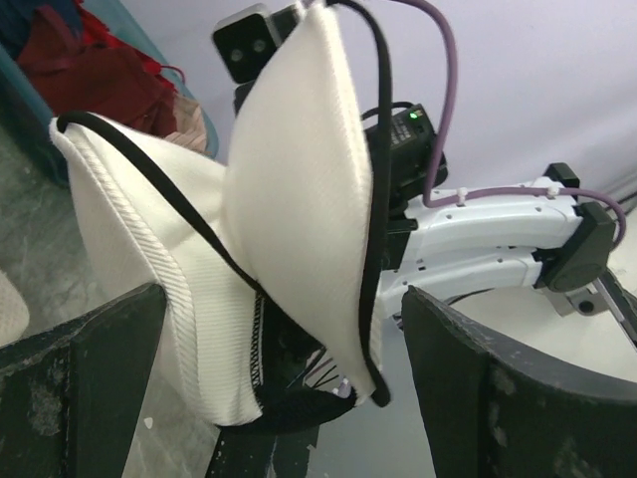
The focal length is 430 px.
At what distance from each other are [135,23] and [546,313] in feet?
3.36

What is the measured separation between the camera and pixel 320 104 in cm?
12.6

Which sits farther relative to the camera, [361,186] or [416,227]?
[416,227]

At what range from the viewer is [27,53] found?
43.5cm

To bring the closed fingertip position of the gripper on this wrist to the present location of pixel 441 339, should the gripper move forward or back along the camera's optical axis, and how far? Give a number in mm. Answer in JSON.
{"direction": "back", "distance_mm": 40}

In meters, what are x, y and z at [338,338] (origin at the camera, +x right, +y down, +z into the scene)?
(0.006, 0.032, 0.139)

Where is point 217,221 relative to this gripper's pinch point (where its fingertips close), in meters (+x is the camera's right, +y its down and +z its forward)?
(-0.025, -0.025, 0.014)

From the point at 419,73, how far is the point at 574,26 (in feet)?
0.70

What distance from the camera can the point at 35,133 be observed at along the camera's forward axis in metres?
0.42

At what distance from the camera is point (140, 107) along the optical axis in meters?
0.48

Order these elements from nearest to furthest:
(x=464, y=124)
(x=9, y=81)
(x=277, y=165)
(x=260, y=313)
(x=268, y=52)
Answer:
1. (x=277, y=165)
2. (x=260, y=313)
3. (x=268, y=52)
4. (x=9, y=81)
5. (x=464, y=124)

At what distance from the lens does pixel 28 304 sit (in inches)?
14.09

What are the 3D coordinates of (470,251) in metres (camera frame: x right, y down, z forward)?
(0.162, 0.013, 0.468)

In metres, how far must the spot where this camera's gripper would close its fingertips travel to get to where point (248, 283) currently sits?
0.02

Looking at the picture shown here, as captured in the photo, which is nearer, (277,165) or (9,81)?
(277,165)

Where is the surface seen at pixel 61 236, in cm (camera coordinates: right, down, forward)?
(-25.9, -0.2, 41.8)

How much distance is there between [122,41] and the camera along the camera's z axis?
0.59 meters

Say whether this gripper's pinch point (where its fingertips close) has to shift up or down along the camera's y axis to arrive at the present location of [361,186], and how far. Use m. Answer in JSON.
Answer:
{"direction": "up", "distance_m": 0.033}

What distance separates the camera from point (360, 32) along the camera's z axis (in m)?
0.61

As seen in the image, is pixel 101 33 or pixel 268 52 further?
pixel 101 33

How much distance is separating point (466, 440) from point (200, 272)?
0.314 ft

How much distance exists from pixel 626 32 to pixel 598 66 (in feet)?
0.16

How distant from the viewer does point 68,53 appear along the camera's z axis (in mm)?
432

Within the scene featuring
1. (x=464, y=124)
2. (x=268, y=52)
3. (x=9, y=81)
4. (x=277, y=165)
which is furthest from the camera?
(x=464, y=124)

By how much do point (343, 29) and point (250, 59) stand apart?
1.211 ft

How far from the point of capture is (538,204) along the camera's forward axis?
42.8 centimetres

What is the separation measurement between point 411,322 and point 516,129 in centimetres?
63.4
